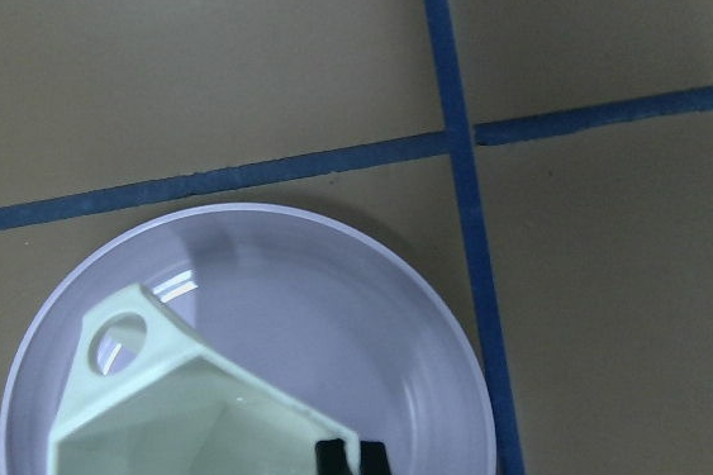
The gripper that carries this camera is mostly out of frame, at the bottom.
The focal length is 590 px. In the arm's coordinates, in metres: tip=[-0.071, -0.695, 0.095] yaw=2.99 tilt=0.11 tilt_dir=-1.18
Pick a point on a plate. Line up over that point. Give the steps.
Plate: pixel (291, 294)
Going straight down, the gripper lands at: (352, 390)
Gap right in the picture ≈ -0.026 m
Gap up in the picture ≈ 0.042 m
Picture right, in the arm's axes = (cos(yaw), sin(yaw)) = (cos(2.99), sin(2.99)) = (-0.989, 0.151)
Picture up, in the arm's axes = (-sin(yaw), cos(yaw)) = (-0.151, -0.989)
Move = gap right × picture right + gap up × picture up = -0.026 × (-0.989, 0.151) + 0.042 × (-0.151, -0.989) = (0.019, -0.045) m
New position = tip + move = (-0.071, -0.695) + (0.019, -0.045) = (-0.052, -0.740) m
Distance to move = √(0.019² + (-0.045)²) = 0.049 m
Lined up already (within 0.02 m)? 0.049 ≥ 0.02, so no
